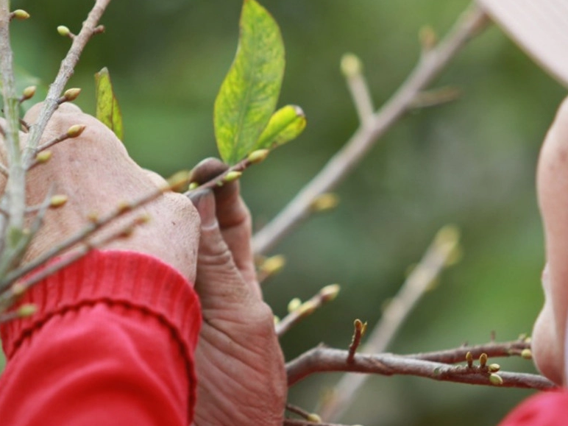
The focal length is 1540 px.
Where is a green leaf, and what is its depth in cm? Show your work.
Location: (250, 83)
Opposite edges: (231, 162), (265, 9)
Size in pixels = sqrt((265 - 231)**2 + (162 - 9)**2) = 157 px
Actual size ~ 7.3 cm
Distance = focal length * actual size / size in pixels = 1540 * 7.3 / 157 = 71.6 cm
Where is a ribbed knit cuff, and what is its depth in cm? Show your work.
Location: (111, 288)
Opposite edges: (20, 300), (193, 293)
Size in pixels = sqrt((193 - 20)**2 + (300 - 293)**2) = 173 px
Actual size ~ 6.8 cm
Distance = focal length * actual size / size in pixels = 1540 * 6.8 / 173 = 60.5 cm
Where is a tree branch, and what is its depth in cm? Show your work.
Location: (371, 130)
Opposite edges: (257, 251), (482, 11)
Size in pixels = sqrt((482 - 257)**2 + (251 - 11)**2) = 329 px
Actual size ~ 21.1 cm
Distance = focal length * actual size / size in pixels = 1540 * 21.1 / 329 = 98.8 cm
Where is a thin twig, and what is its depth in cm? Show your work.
Location: (401, 368)
Opposite edges: (288, 362), (555, 386)
Size in pixels = sqrt((555 - 288)**2 + (386 - 362)**2) = 268 px
Actual size ~ 12.3 cm
Distance = focal length * actual size / size in pixels = 1540 * 12.3 / 268 = 70.7 cm
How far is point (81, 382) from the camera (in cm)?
57.1
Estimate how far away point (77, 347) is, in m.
0.580
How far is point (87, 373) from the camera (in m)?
0.572
